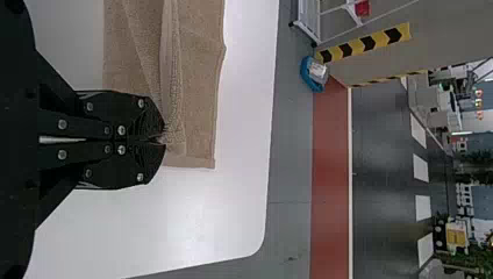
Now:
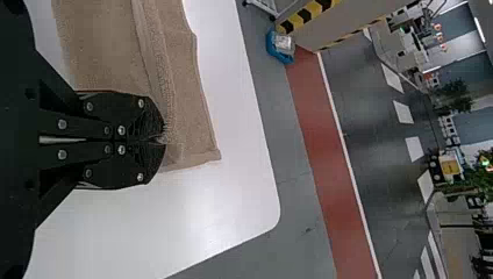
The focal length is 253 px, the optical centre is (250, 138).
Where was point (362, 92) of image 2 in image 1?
[383, 137]
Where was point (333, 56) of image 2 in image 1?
[363, 95]
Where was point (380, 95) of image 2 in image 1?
[402, 145]
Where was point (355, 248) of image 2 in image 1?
out of view
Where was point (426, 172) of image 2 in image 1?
[428, 235]
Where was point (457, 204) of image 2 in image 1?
[453, 277]
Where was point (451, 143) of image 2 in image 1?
[464, 213]
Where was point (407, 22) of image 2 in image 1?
[448, 80]
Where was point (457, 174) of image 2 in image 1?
[461, 247]
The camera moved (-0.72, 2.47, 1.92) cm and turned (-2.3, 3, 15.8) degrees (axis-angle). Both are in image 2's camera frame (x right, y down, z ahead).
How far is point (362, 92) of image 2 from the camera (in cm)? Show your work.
In image 1: (383, 137)
Lens distortion: small
Without the rotation = (383, 137) rotated by (2.3, -3, -15.8) degrees = (361, 93)
Parallax in x = 361 − 362 = -1 px, too small to triangulate
Estimated depth ≈ 410.8 cm
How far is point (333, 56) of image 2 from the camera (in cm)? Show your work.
In image 1: (363, 95)
Lens distortion: small
Without the rotation = (363, 95) rotated by (2.3, -3, -15.8) degrees = (332, 58)
Parallax in y = 58 − 56 = 2 px, too small to triangulate
Estimated depth ≈ 346.5 cm
